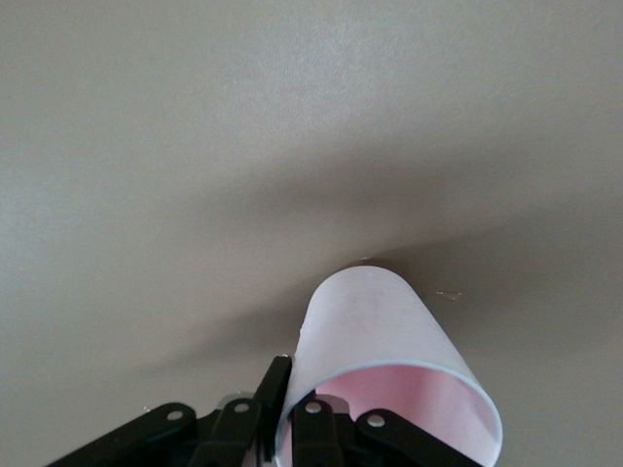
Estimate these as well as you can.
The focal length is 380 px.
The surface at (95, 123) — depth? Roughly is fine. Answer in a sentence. I'd say 8 inches.
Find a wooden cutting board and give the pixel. I don't see the wooden cutting board anywhere in the frame.
